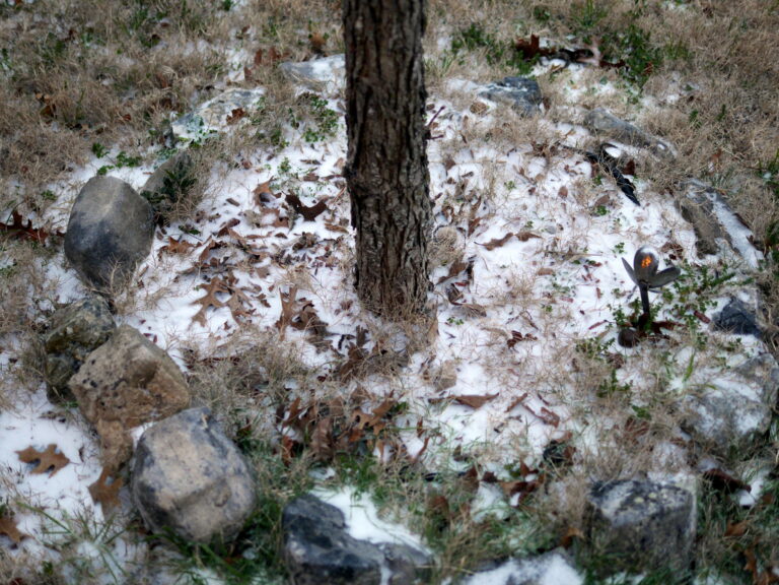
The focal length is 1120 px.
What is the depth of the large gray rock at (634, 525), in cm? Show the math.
Opposite edges: (586, 524), (696, 524)
Physical size ≈ 18.5 cm
Apparent size = 696 - 586 = 110 px
Depth = focal length · physical size / apparent size = 1120 · 18.5 / 110 = 188.4 cm
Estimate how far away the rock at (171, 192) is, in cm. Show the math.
Opposite edges: (191, 156), (151, 207)
Physical size ≈ 15.6 cm
Apparent size = √((191 - 151)² + (207 - 156)²) = 65 px
Depth = focal length · physical size / apparent size = 1120 · 15.6 / 65 = 268.8 cm
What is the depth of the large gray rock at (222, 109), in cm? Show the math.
Opposite edges: (180, 133), (258, 87)
Physical size ≈ 23.1 cm
Apparent size = √((258 - 180)² + (133 - 87)²) = 91 px
Depth = focal length · physical size / apparent size = 1120 · 23.1 / 91 = 284.3 cm
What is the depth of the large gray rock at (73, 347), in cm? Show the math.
Opposite edges: (106, 300), (48, 394)
Physical size ≈ 22.1 cm
Apparent size = √((106 - 48)² + (394 - 300)²) = 110 px
Depth = focal length · physical size / apparent size = 1120 · 22.1 / 110 = 225.0 cm
